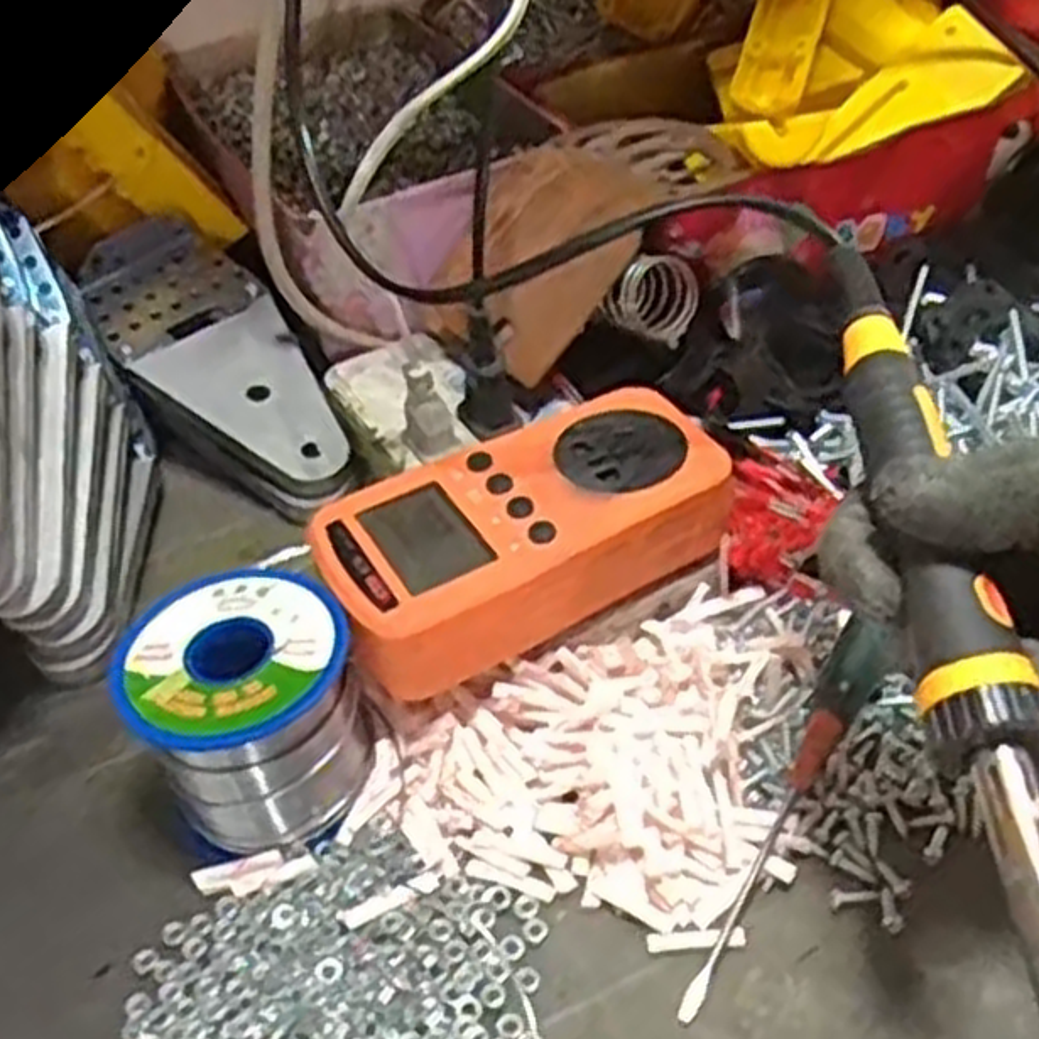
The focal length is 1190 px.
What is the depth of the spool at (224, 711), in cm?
35.6
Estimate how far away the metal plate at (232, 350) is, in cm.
48.7
